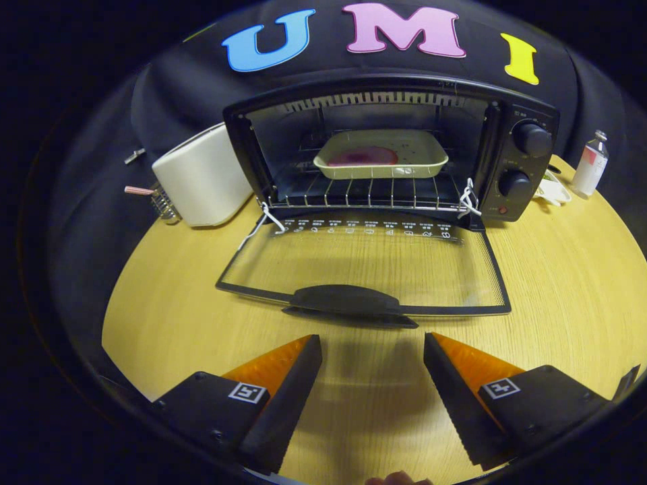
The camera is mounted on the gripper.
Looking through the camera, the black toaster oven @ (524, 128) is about 103 millimeters away.
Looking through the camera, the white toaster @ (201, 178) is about 272 millimeters away.
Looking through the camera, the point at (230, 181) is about 316 millimeters away.
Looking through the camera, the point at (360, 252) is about 240 millimeters away.
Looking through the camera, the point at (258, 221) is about 285 millimeters away.
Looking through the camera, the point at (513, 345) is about 121 millimeters away.
